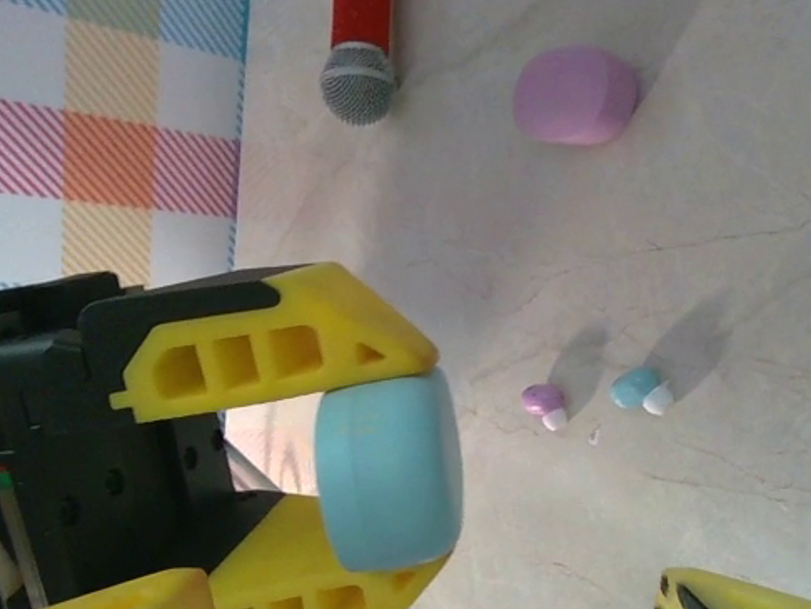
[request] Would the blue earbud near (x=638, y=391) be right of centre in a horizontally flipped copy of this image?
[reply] No
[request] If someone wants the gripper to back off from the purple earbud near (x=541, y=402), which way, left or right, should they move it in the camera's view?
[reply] Left
